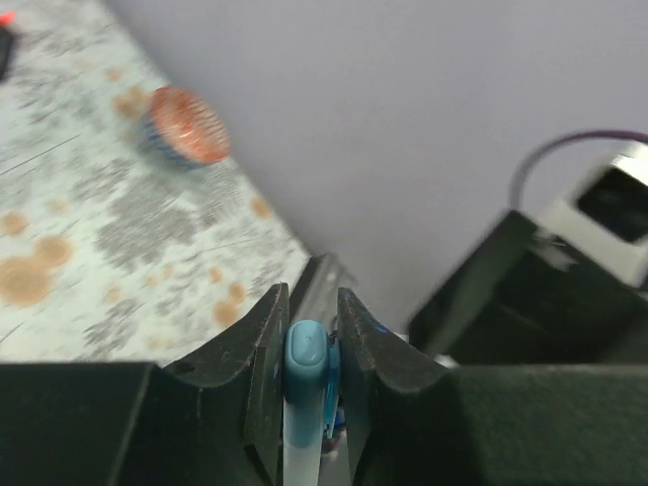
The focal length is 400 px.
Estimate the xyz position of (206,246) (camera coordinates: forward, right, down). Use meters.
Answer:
(0.524, -0.145, 0.000)

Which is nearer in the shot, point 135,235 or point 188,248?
point 135,235

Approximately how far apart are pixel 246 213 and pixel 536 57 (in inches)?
17.74

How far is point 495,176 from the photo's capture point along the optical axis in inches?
23.52

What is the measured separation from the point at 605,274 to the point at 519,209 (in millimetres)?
444

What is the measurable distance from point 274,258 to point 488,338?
42.1 centimetres

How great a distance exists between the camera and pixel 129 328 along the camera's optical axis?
0.394 m

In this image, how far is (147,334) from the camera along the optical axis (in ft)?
1.330

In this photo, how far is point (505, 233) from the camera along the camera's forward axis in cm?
22.1

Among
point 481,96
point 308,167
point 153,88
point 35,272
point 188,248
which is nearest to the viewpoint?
point 35,272

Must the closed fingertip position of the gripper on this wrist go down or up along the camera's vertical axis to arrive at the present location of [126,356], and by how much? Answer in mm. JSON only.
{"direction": "down", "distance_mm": 88}

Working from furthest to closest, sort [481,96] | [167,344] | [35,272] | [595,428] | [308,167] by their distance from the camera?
[308,167] > [481,96] > [167,344] > [35,272] > [595,428]

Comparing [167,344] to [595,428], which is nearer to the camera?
[595,428]

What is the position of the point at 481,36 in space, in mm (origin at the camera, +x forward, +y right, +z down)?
(509, 214, -271)

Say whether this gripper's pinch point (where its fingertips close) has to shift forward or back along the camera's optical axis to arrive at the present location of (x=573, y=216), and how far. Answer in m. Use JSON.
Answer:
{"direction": "forward", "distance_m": 0.073}

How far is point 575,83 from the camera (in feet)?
1.663

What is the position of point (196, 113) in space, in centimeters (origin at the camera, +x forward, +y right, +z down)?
(56.2, -16.9, -18.9)

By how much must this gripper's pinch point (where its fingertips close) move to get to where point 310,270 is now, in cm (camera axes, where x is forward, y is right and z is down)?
(54.5, -0.9, 2.4)

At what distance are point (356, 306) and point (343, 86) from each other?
53.5cm

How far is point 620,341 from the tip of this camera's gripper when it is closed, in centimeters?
16.7

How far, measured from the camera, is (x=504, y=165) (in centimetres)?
58.5

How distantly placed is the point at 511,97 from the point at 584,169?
0.150m

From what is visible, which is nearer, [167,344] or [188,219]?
[167,344]

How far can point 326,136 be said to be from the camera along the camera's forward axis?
0.633m

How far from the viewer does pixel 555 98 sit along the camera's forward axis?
0.522 metres

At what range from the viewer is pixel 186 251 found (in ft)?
1.622

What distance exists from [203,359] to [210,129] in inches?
21.31
